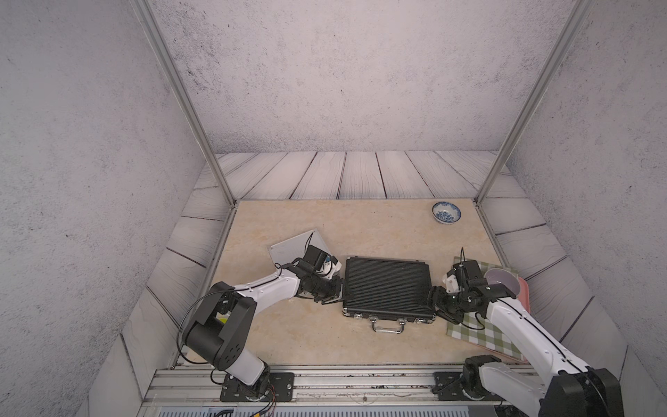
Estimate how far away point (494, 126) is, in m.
0.99
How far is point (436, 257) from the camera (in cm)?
103.1
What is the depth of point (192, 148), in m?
0.97
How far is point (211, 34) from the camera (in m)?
0.77
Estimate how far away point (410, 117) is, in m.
0.97
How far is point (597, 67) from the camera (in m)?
0.69
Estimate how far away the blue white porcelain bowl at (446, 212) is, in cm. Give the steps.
Physical size: about 11.9 cm
Opposite edges: (433, 206), (458, 219)
Apparent size = sqrt((458 - 433)^2 + (219 - 206)^2) = 28 px
Focal length: about 260 px
Depth = focal length * physical size / apparent size = 260 * 11.9 / 28 = 110.5 cm
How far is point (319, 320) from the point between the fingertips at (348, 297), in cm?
13.0
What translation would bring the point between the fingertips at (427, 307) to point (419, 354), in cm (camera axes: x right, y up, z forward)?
-3.1, -13.5, -2.8
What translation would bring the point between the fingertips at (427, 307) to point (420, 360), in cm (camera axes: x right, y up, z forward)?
-3.3, -14.5, -4.3
